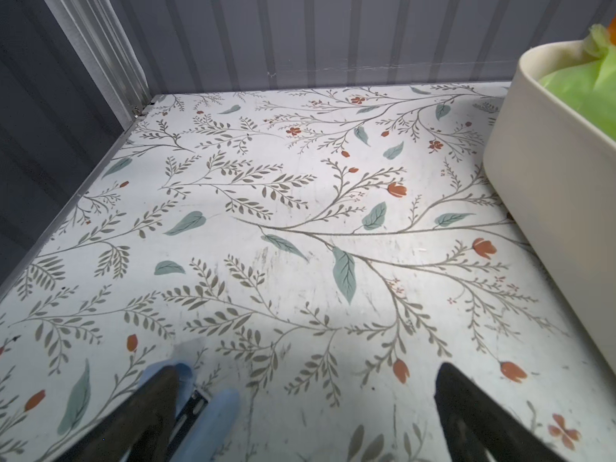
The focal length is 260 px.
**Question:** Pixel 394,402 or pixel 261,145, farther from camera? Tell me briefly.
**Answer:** Of the two, pixel 394,402 and pixel 261,145, the farther is pixel 261,145.

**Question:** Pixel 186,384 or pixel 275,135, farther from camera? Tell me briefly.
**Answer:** Of the two, pixel 186,384 and pixel 275,135, the farther is pixel 275,135.

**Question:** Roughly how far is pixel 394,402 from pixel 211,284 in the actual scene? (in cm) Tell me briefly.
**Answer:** Straight-line distance, pixel 394,402 to pixel 211,284: 12.5 cm.

